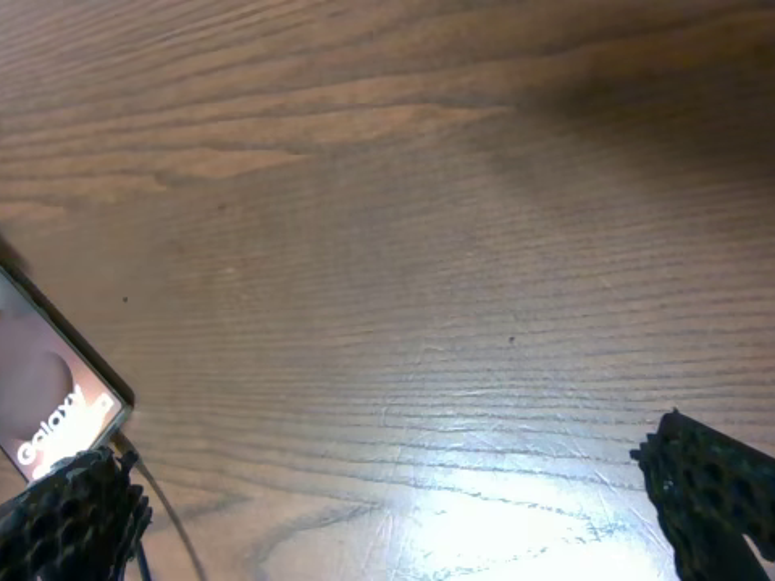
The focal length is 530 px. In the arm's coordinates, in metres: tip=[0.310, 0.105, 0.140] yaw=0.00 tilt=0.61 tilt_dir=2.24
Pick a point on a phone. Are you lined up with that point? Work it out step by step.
Phone: at (47, 396)
Going straight down, the gripper lands at: (503, 380)
Gap right in the picture ≈ -0.287 m
Gap up in the picture ≈ -0.028 m
Picture right, in the arm's axes = (cos(yaw), sin(yaw)) = (cos(0.00), sin(0.00)) = (1.000, 0.000)
Picture up, in the arm's axes = (-sin(yaw), cos(yaw)) = (0.000, 1.000)
Move = gap right × picture right + gap up × picture up = -0.287 × (1.000, 0.000) + (-0.028) × (0.000, 1.000) = (-0.287, -0.028) m
Goal = tip + move = (0.310, 0.105) + (-0.287, -0.028) = (0.023, 0.077) m
Distance to move = √((-0.287)² + (-0.028)²) = 0.288 m
Lined up (within 0.02 m)? 0.288 ≥ 0.02, so no
